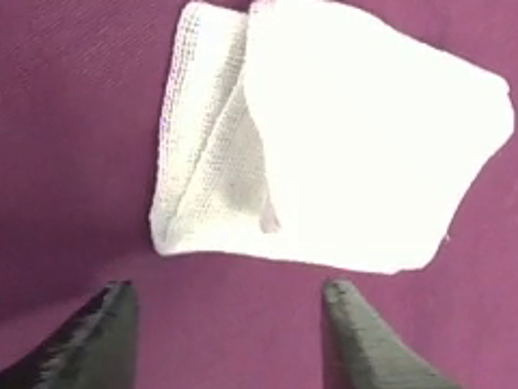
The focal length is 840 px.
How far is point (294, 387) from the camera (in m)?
0.197
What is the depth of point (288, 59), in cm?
16.5
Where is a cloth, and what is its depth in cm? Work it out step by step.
Location: (322, 137)
Edge pixels: (323, 263), (345, 7)
Apparent size = √((345 - 323)² + (263 - 7)²) = 257 px
True size ≈ 5.6 cm
Depth = focal length × true size / apparent size = 840 × 5.6 / 257 = 18.3 cm
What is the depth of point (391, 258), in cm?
19.6
